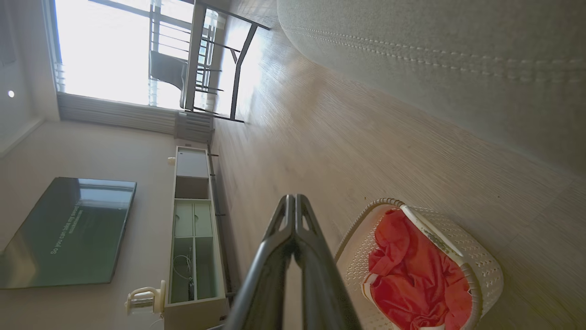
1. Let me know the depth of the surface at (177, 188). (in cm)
about 223.6 cm
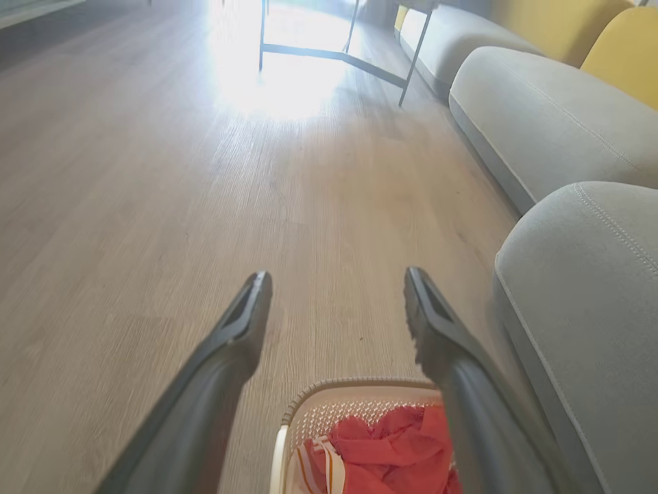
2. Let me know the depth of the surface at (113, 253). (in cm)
about 69.4 cm
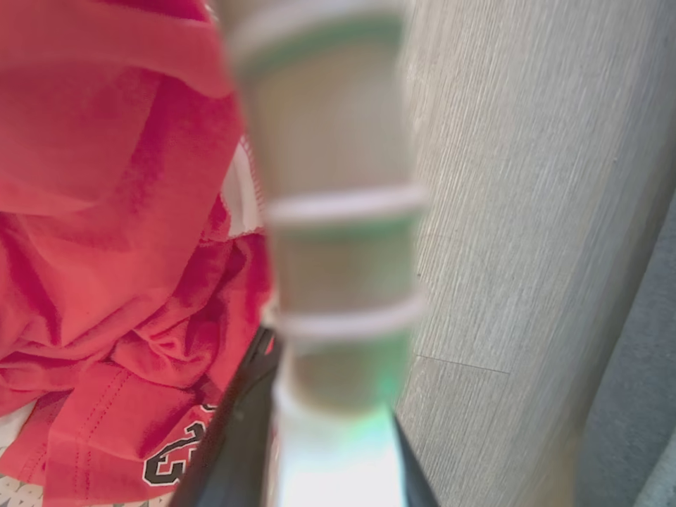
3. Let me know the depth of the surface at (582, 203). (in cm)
about 22.6 cm
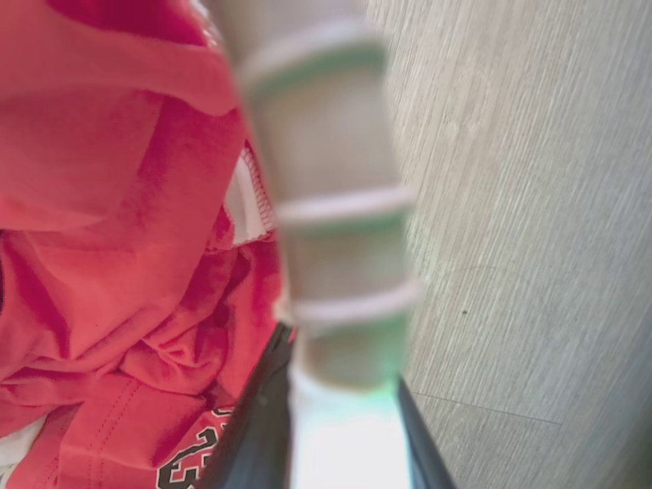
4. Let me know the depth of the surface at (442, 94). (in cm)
about 15.9 cm
